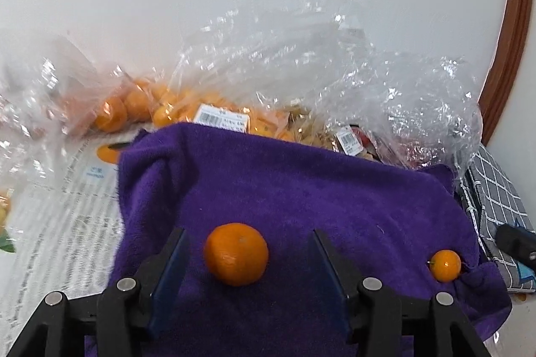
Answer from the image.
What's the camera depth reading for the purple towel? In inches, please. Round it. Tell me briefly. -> The purple towel is at a depth of 5 in.
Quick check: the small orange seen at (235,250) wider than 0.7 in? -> yes
